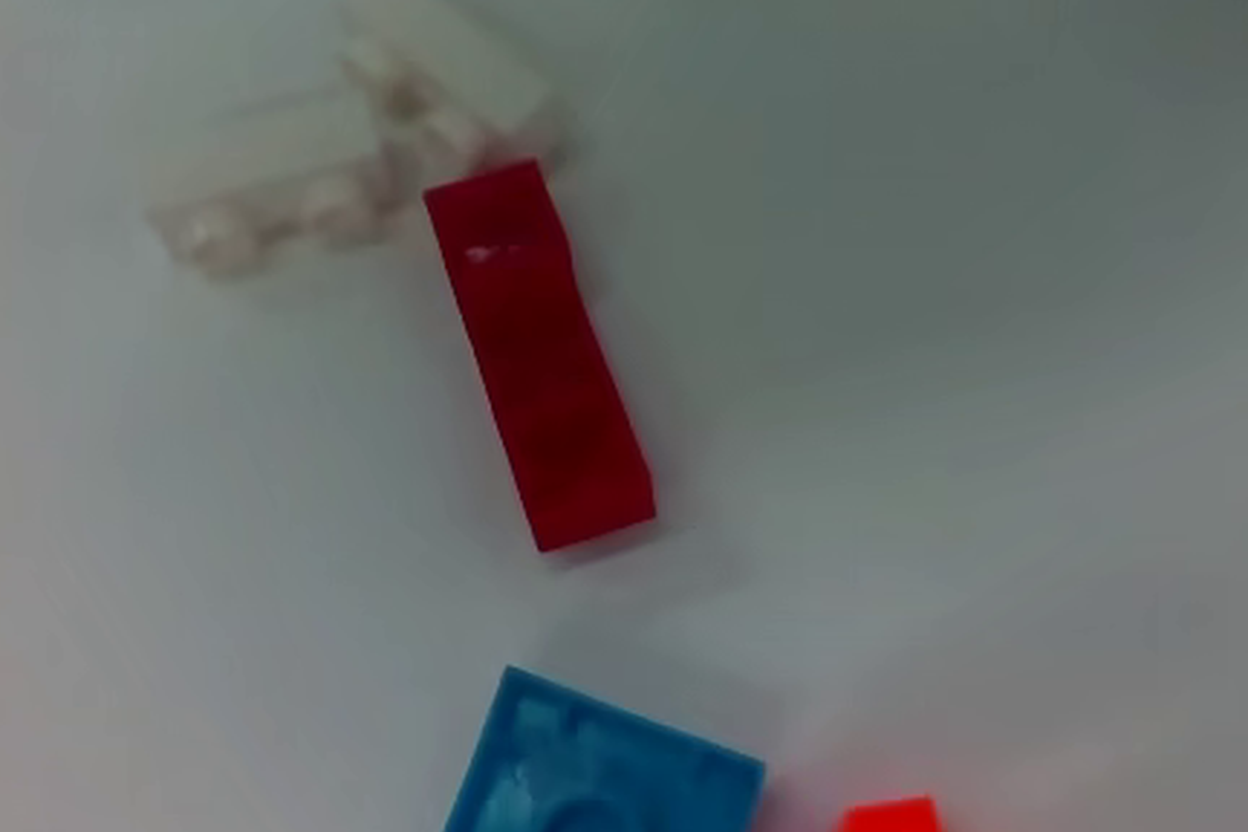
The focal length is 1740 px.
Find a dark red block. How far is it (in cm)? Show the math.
Location: (541, 353)
Endpoints: (480, 169), (602, 536)
Apparent size = √((602 - 480)² + (536 - 169)²) = 387 px
True size ≈ 5.1 cm
Depth = focal length × true size / apparent size = 1740 × 5.1 / 387 = 22.9 cm
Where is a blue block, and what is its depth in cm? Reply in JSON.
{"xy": [585, 827], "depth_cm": 20.1}
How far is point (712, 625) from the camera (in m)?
0.21
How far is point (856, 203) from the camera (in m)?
0.23
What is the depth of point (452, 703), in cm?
21.2
